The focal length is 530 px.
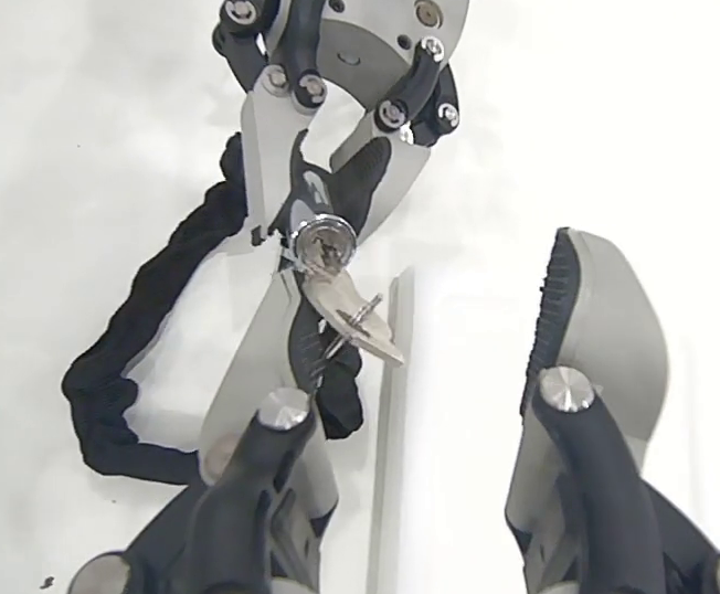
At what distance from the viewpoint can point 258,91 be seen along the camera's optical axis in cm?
17.4

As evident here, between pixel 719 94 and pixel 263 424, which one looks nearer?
pixel 263 424

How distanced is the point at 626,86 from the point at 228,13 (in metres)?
0.330

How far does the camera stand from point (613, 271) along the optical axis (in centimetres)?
9.5

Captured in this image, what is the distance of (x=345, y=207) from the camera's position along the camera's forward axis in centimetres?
18.5

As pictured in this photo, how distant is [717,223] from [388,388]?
0.291 m

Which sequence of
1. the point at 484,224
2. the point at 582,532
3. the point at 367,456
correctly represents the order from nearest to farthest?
the point at 582,532
the point at 367,456
the point at 484,224

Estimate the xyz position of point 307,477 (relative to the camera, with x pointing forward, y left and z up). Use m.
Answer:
(0.087, 0.009, -0.029)

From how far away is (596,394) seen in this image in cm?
8.4

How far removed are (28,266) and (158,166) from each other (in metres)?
0.086

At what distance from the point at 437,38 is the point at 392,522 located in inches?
9.06

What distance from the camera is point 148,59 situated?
1.090ft

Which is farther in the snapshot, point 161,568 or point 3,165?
point 3,165

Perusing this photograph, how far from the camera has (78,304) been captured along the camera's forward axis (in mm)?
306

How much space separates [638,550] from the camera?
6.3 cm

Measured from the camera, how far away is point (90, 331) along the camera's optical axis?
304mm

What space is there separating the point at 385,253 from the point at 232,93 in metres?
0.136

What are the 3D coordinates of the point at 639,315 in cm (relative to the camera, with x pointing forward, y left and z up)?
(9.1, -5.1, -0.4)

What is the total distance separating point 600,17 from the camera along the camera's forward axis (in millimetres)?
385

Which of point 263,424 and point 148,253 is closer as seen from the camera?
point 263,424

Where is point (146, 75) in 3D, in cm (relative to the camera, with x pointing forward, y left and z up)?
(33.0, 12.9, 13.2)

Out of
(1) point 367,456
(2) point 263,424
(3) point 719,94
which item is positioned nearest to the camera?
(2) point 263,424

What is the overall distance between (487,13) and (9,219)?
0.329 metres
